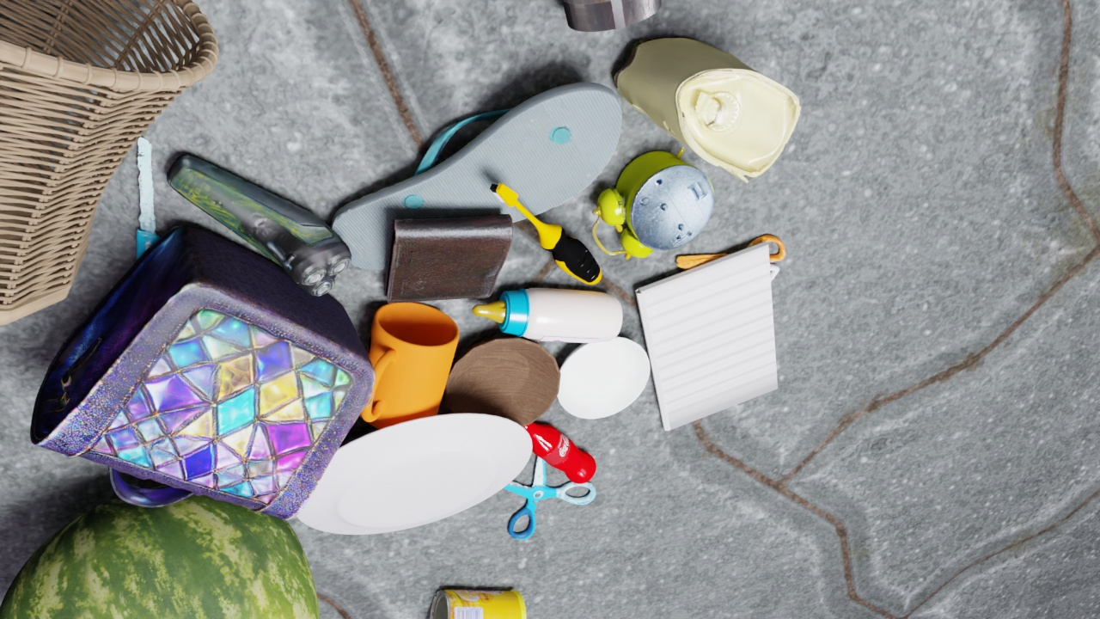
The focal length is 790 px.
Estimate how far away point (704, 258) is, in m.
0.81
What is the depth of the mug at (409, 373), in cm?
71.1
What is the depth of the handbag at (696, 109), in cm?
64.7
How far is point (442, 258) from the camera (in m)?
0.67
